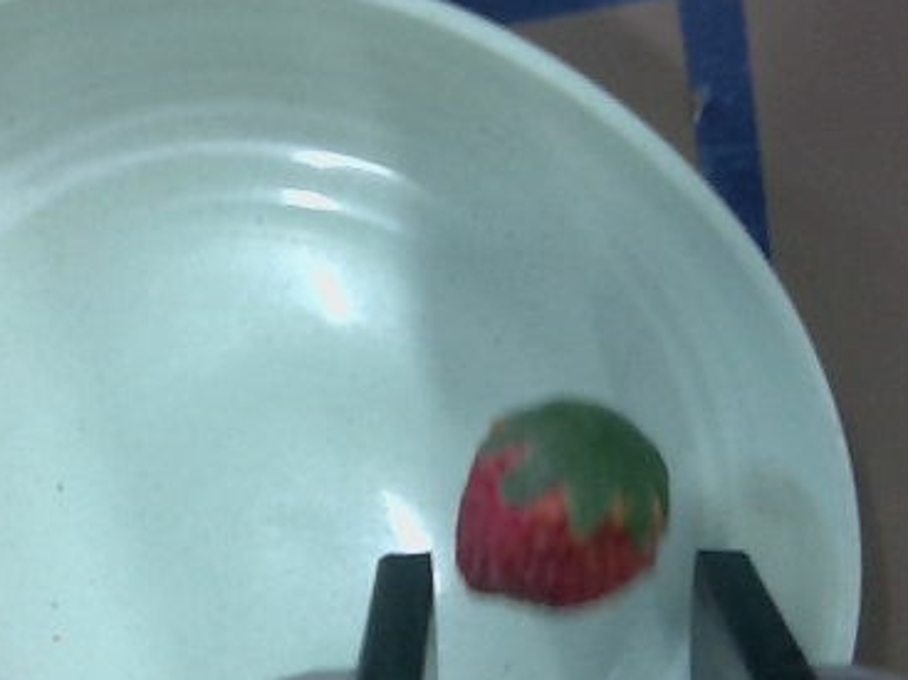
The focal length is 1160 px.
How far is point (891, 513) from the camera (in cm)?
20.8
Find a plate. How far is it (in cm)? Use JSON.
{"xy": [115, 310], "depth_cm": 20.2}
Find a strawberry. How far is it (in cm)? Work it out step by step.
Pixel: (560, 522)
Endpoints: (542, 604), (588, 404)
Apparent span = sqrt((588 - 542)^2 + (604 - 404)^2) = 205 px
True span: about 3.3 cm
Distance = focal length * true span / apparent span = 1160 * 3.3 / 205 = 18.7 cm
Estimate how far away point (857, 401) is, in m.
0.20
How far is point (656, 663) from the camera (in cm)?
20.7
